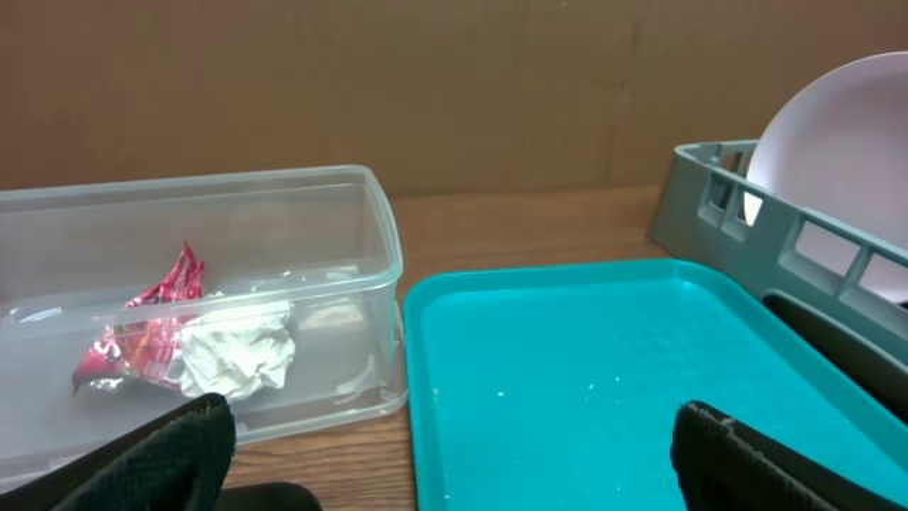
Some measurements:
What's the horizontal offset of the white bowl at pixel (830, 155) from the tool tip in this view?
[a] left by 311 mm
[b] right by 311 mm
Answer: b
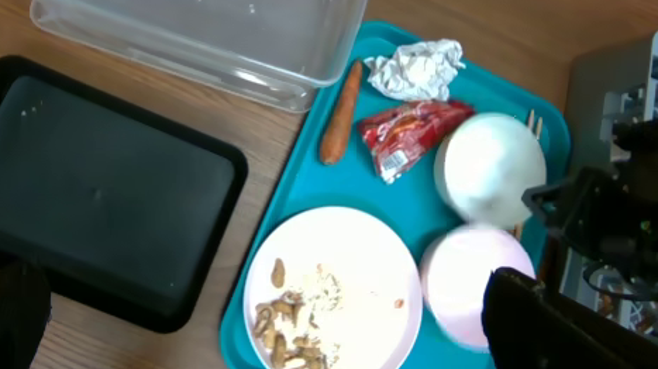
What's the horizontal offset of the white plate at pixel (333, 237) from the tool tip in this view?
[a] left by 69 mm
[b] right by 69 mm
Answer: b
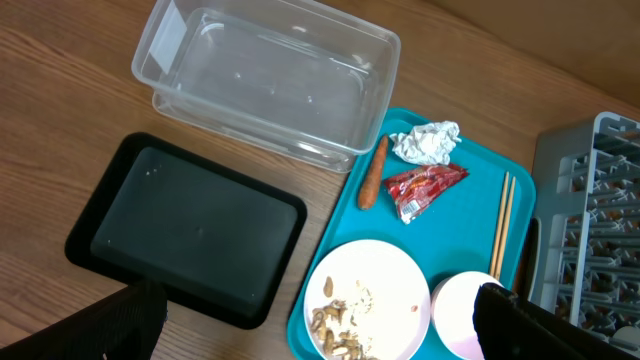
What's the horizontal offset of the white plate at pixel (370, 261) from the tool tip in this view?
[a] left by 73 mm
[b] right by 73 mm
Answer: b
